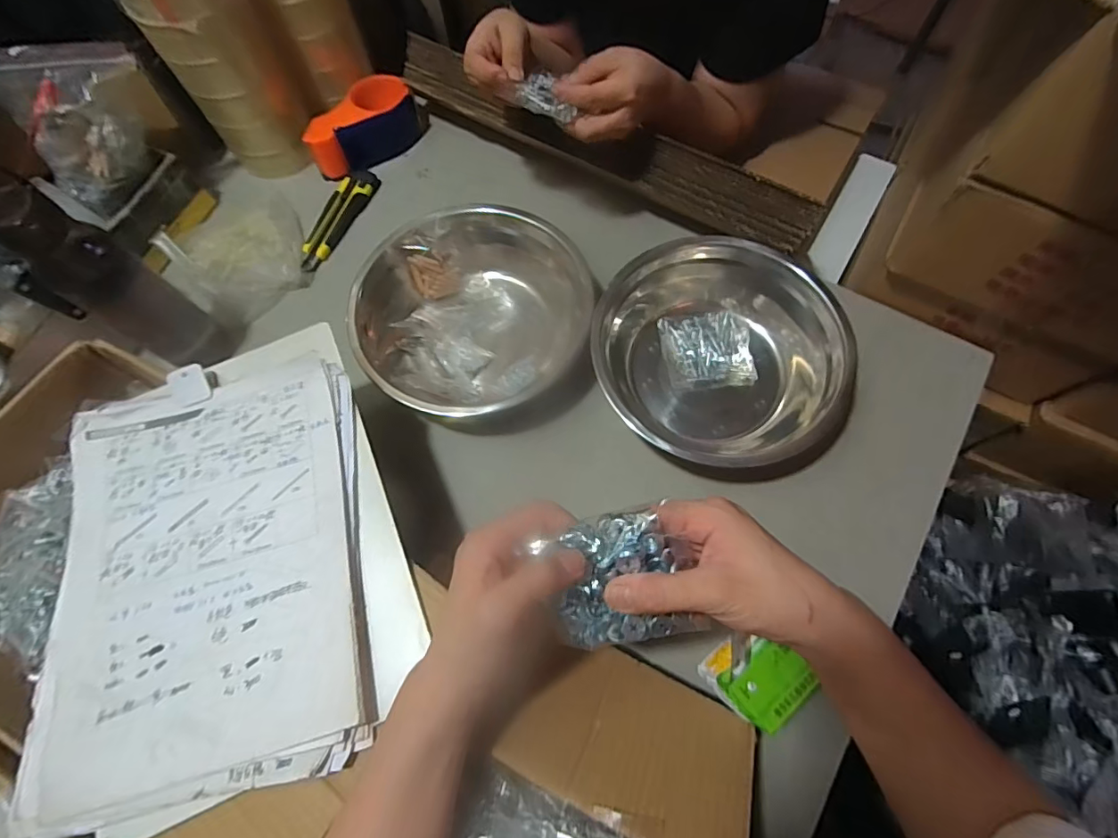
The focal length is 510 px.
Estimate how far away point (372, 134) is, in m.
0.656
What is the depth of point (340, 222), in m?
0.644
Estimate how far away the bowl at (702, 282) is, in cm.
54.9
